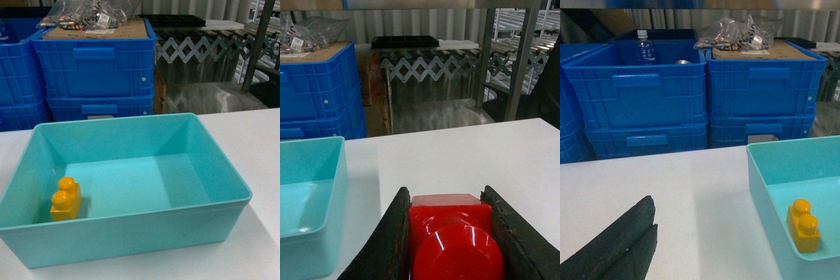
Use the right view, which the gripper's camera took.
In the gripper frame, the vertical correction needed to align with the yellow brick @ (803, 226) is 7.6 inches down.
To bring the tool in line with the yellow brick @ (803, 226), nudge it right.
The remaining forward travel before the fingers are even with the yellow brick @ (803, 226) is 5.9 inches.
